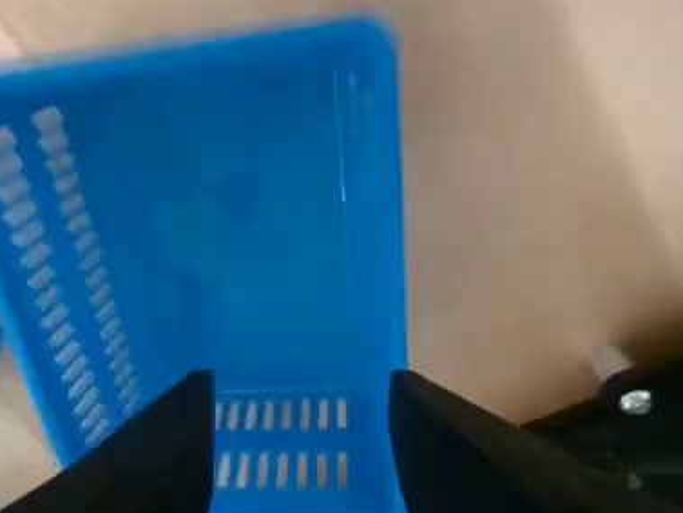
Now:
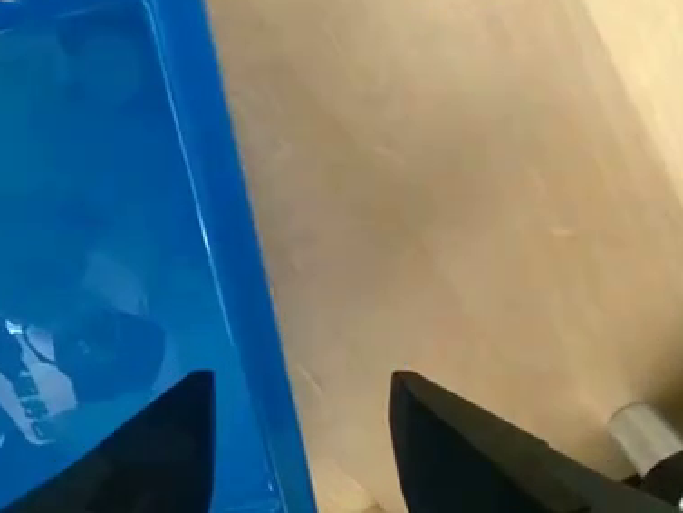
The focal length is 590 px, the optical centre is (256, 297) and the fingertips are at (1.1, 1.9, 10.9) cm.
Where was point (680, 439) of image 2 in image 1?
[628, 363]
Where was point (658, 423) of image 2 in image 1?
[617, 354]
